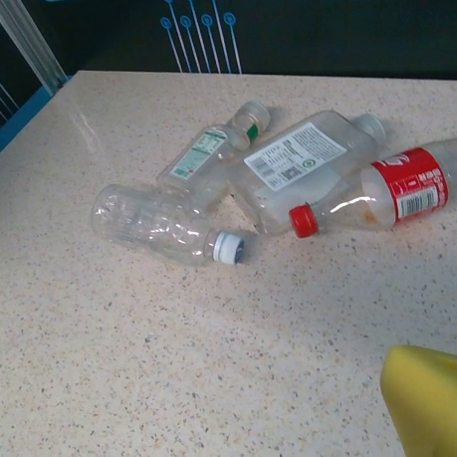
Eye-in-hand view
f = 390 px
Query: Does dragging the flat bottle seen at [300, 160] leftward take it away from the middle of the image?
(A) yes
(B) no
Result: B
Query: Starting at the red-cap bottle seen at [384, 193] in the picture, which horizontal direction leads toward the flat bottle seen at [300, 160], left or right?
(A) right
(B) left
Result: B
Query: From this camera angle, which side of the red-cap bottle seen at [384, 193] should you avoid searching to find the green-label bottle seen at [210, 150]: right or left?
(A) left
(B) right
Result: B
